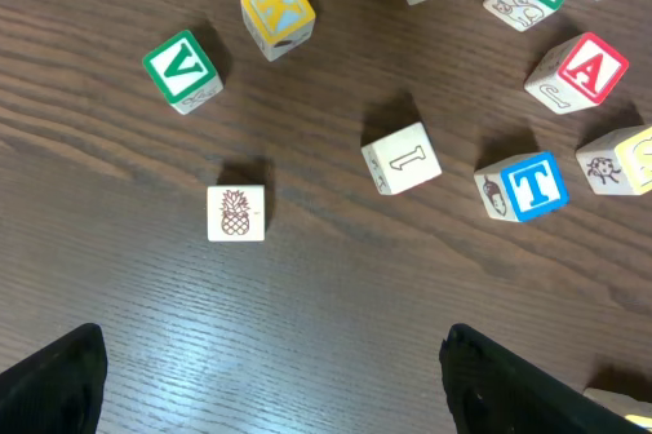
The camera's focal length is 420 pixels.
To set a cup at the far right of the pair in the image, next to which object should it go, the pineapple block located at column 234, row 200 or the blue-lettered cube located at column 520, row 186?

The blue-lettered cube.

To set a cup at the far left of the pair in the image, next to which object should it go, the blue-lettered cube located at column 520, row 186 or the yellow-topped cube located at column 276, row 9?

The yellow-topped cube.

